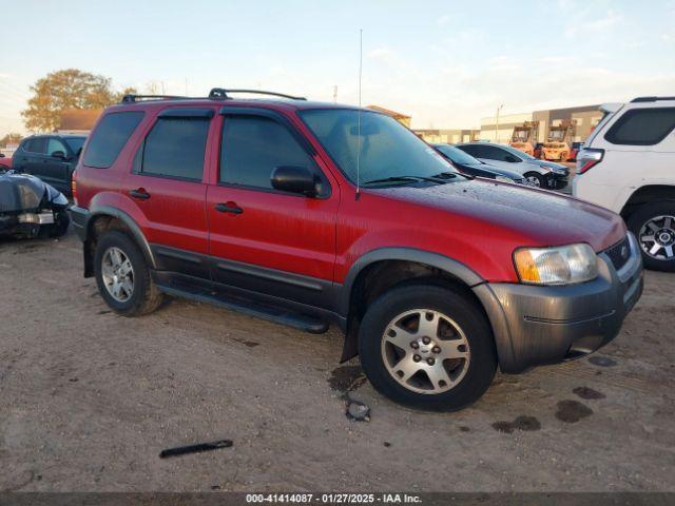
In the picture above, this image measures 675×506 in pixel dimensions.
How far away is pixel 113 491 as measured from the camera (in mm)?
2338

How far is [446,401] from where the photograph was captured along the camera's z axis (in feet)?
9.68

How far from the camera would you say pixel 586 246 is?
2.83 meters

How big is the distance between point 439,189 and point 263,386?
1.71 meters

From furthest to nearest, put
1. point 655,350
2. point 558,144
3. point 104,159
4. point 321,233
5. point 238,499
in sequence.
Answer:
point 558,144
point 104,159
point 655,350
point 321,233
point 238,499

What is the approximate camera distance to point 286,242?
342 cm

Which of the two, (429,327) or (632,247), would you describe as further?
(632,247)

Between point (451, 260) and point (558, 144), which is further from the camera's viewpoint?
point (558, 144)

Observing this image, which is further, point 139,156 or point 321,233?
point 139,156

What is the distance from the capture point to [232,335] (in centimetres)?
420

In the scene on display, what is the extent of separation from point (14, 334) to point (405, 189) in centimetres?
337

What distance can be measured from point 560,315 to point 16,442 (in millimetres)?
2883

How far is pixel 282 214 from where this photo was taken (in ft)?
11.2

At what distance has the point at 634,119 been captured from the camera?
6.14m

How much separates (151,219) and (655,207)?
5.49 m

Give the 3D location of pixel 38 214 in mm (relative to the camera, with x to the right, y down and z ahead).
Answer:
(-4374, -563, 7586)

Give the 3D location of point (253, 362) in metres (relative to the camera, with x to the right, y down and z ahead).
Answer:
(-0.60, 0.78, 3.70)

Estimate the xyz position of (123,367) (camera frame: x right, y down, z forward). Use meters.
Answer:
(-1.49, 0.80, 3.61)

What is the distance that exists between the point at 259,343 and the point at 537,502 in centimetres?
234

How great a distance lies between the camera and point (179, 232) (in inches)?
158

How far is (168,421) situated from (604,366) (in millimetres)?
2904

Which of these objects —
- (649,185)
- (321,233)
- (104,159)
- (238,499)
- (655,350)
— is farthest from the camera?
(649,185)

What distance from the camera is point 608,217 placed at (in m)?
3.48
